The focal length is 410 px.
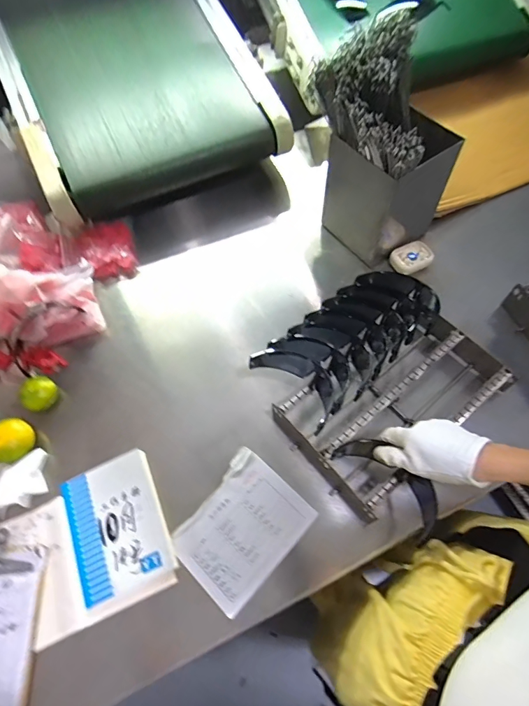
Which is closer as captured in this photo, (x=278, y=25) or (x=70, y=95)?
(x=70, y=95)

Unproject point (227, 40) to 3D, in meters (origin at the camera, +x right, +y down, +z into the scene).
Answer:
(-0.079, -0.668, 0.881)

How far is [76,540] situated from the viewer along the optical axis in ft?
1.849

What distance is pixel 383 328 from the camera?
646 millimetres

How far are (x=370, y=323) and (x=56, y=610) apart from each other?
0.588 metres

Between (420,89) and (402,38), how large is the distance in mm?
574

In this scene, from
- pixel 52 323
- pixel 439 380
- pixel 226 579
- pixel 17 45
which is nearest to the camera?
pixel 226 579

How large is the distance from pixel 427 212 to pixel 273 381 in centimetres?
48.5

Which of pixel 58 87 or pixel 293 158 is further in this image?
pixel 293 158

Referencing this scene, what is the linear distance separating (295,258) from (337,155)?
202 millimetres

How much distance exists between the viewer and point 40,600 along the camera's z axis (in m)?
0.534

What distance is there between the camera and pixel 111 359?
27.77 inches

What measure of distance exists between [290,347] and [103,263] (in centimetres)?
40.9

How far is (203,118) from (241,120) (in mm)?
76

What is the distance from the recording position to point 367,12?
943 mm

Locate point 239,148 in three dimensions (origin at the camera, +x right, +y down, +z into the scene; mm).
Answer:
(-50, -405, 814)

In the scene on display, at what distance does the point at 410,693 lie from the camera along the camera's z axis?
37.3 cm

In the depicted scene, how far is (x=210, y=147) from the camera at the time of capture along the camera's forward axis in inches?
31.76

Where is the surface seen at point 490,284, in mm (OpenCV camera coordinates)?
(603, -183, 1087)

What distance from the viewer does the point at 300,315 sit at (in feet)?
2.476

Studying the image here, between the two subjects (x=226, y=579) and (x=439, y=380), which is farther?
(x=439, y=380)

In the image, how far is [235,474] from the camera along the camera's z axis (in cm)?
60.6

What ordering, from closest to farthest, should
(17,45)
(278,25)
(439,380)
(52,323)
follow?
(52,323) → (439,380) → (17,45) → (278,25)
